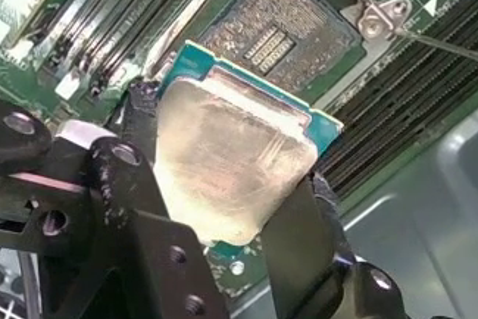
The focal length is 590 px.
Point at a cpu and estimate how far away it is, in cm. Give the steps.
Position in the image: (230, 155)
Opposite edges: (156, 116), (290, 192)
Span in pixels = sqrt((290 - 156)^2 + (192 - 116)^2) = 154 px
Real span: about 4.0 cm
Distance = focal length * real span / span in pixels = 590 * 4.0 / 154 = 15.3 cm
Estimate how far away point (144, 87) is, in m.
0.14
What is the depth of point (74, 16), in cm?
23.6
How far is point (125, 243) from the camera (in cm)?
8.8
